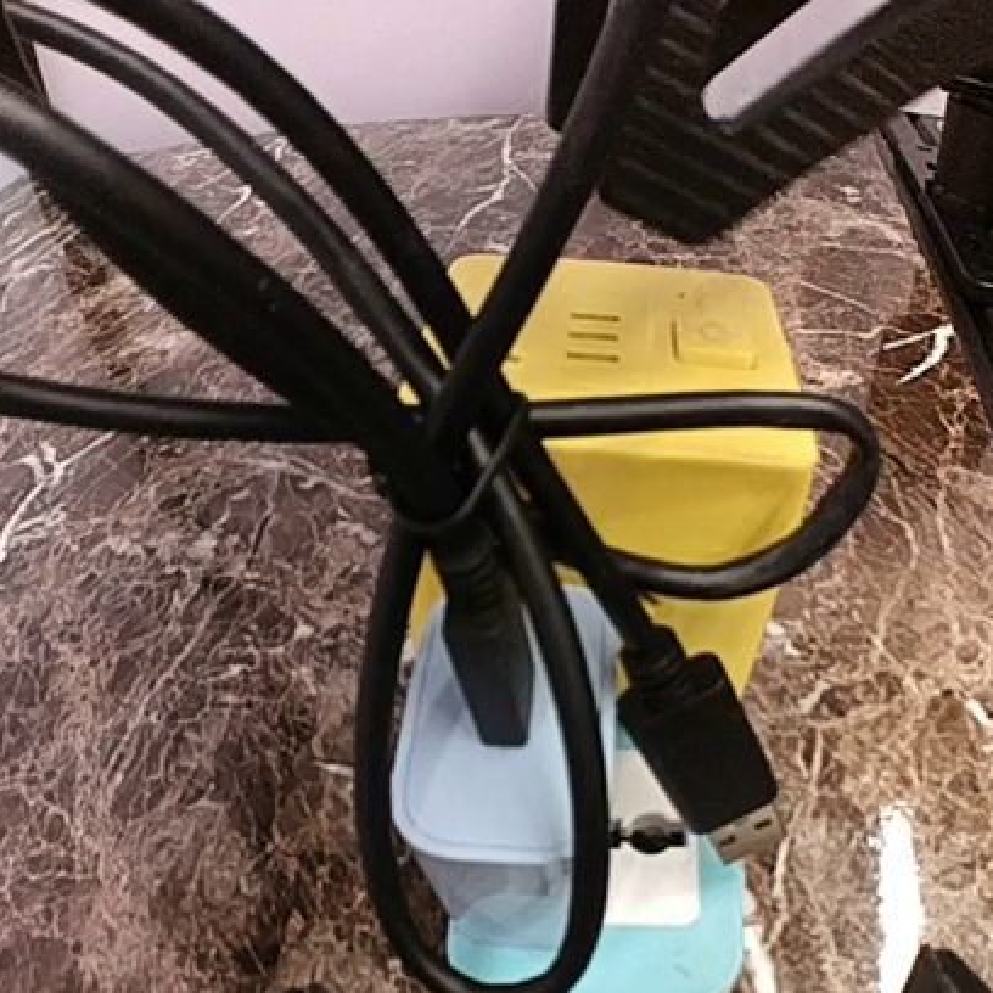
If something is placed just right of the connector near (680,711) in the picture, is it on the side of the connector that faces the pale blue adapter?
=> No.
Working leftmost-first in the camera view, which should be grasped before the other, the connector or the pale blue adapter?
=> The pale blue adapter.
